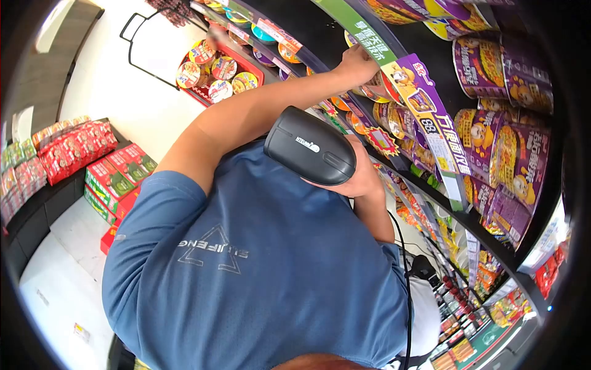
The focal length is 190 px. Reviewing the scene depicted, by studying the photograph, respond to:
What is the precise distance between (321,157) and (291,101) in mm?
118

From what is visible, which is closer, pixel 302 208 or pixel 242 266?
pixel 242 266

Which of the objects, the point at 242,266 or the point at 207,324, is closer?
the point at 207,324

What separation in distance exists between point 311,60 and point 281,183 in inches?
14.46

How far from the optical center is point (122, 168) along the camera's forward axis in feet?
2.738

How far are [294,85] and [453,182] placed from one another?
1.238ft

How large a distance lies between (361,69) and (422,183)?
1.505ft

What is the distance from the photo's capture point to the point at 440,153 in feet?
0.871

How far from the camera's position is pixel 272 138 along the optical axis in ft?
0.641

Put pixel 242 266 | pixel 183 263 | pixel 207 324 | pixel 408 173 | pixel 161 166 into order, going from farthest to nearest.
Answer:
1. pixel 408 173
2. pixel 161 166
3. pixel 242 266
4. pixel 183 263
5. pixel 207 324

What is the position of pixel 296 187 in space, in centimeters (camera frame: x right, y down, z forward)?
(1.3, 1.2, 28.8)

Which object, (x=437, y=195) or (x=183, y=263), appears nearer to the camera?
(x=183, y=263)

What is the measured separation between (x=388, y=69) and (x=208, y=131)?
0.270 m

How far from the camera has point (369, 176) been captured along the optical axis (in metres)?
0.242

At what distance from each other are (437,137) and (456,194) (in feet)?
0.598

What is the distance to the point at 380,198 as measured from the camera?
0.925 ft

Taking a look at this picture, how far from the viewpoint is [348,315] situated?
0.149 metres

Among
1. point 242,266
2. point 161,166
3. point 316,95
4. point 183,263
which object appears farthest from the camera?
point 316,95

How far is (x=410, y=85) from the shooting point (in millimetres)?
205

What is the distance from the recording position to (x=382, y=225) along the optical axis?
0.330 meters

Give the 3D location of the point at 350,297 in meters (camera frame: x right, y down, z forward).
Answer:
(0.068, 0.127, 0.169)

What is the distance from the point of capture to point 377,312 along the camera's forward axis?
163mm

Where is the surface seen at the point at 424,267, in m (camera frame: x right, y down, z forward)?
(0.610, 0.394, 0.618)
